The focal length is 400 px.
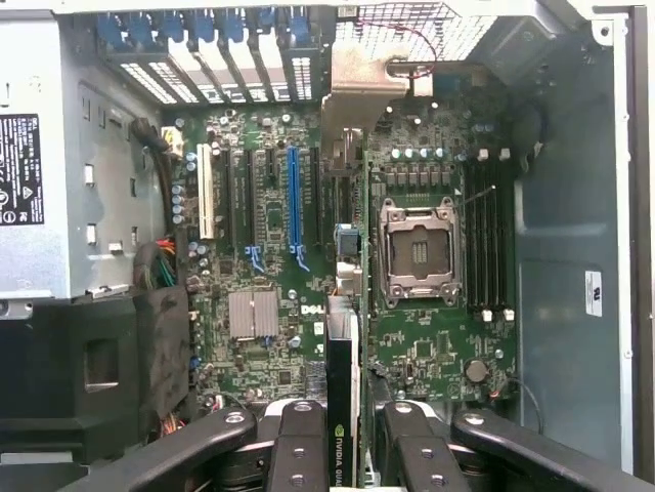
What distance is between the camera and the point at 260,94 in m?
0.36

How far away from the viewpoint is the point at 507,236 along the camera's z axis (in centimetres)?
38.0

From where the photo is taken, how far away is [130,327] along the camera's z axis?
0.26 m

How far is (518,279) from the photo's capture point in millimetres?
376

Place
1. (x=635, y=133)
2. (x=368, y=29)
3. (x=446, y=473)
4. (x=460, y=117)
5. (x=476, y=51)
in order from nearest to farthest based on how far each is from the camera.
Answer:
1. (x=446, y=473)
2. (x=635, y=133)
3. (x=368, y=29)
4. (x=476, y=51)
5. (x=460, y=117)

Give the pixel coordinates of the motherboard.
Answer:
[267,257]

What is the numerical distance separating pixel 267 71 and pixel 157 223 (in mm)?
164

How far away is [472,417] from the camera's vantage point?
99 millimetres

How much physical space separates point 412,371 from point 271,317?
143 mm

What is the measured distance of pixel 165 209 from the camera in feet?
1.23

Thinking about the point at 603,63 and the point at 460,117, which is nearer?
the point at 603,63

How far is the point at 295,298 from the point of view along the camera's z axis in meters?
0.38

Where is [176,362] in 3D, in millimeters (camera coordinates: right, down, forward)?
(-122, 91, 326)

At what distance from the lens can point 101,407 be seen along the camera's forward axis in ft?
0.81

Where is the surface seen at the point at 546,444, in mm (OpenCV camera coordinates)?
(48, 43, 88)

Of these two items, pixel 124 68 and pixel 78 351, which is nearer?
pixel 78 351

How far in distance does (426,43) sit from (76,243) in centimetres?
28.5

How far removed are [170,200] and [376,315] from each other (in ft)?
0.72
